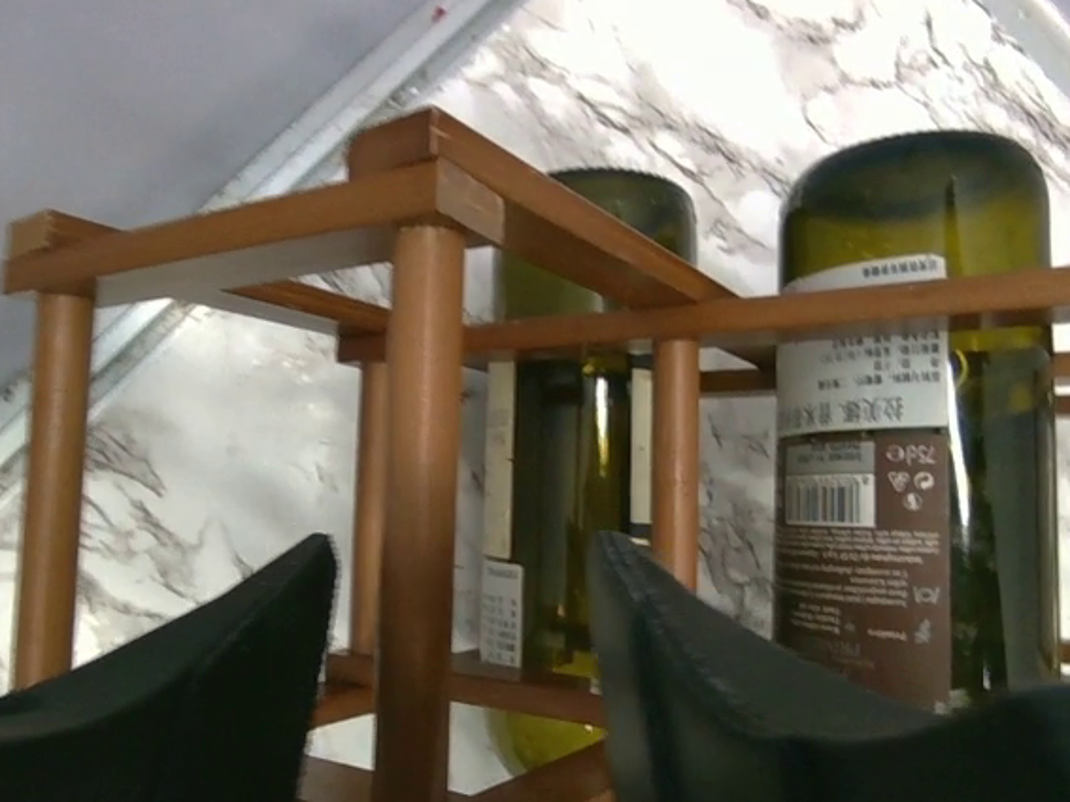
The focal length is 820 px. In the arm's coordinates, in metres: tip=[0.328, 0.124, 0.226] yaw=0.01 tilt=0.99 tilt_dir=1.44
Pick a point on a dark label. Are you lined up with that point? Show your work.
Dark label: pixel (861, 484)
Going straight down, the gripper lands at: (375, 540)
Offset right in the picture ≈ 0.115 m
Offset up in the picture ≈ 0.016 m
Picture right, in the arm's axes = (cos(yaw), sin(yaw)) = (cos(0.01), sin(0.01)) = (1.000, 0.010)
Picture up, in the arm's axes = (-sin(yaw), cos(yaw)) = (-0.010, 1.000)
Move = offset right × picture right + offset up × picture up = 0.115 × (1.000, 0.010) + 0.016 × (-0.010, 1.000) = (0.115, 0.017) m
Goal = tip + move = (0.328, 0.124) + (0.115, 0.017) = (0.443, 0.141) m
Distance to move = √(0.115² + 0.017²) = 0.116 m
Lined up (within 0.02 m)? 0.116 ≥ 0.02, so no
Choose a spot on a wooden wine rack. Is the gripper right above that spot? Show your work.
Wooden wine rack: pixel (440, 195)
Going straight down, the gripper lands at: (375, 540)
Offset right in the picture ≈ -0.007 m, after correcting for the viewing angle (in raw pixels, the point is right of the landing spot)
Offset up in the picture ≈ 0.057 m
Picture right, in the arm's axes = (cos(yaw), sin(yaw)) = (cos(0.01), sin(0.01)) = (1.000, 0.010)
Picture up, in the arm's axes = (-sin(yaw), cos(yaw)) = (-0.010, 1.000)
Move = offset right × picture right + offset up × picture up = -0.007 × (1.000, 0.010) + 0.057 × (-0.010, 1.000) = (-0.008, 0.057) m
Goal = tip + move = (0.328, 0.124) + (-0.008, 0.057) = (0.320, 0.181) m
Distance to move = √((-0.008)² + 0.057²) = 0.058 m
Lined up (within 0.02 m)? 0.058 ≥ 0.02, so no
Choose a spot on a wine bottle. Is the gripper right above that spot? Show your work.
Wine bottle: pixel (918, 538)
Going straight down, the gripper lands at: (375, 540)
Offset right in the picture ≈ 0.124 m
Offset up in the picture ≈ 0.002 m
Picture right, in the arm's axes = (cos(yaw), sin(yaw)) = (cos(0.01), sin(0.01)) = (1.000, 0.010)
Picture up, in the arm's axes = (-sin(yaw), cos(yaw)) = (-0.010, 1.000)
Move = offset right × picture right + offset up × picture up = 0.124 × (1.000, 0.010) + 0.002 × (-0.010, 1.000) = (0.124, 0.003) m
Goal = tip + move = (0.328, 0.124) + (0.124, 0.003) = (0.452, 0.127) m
Distance to move = √(0.124² + 0.003²) = 0.124 m
Lined up (within 0.02 m)? 0.124 ≥ 0.02, so no
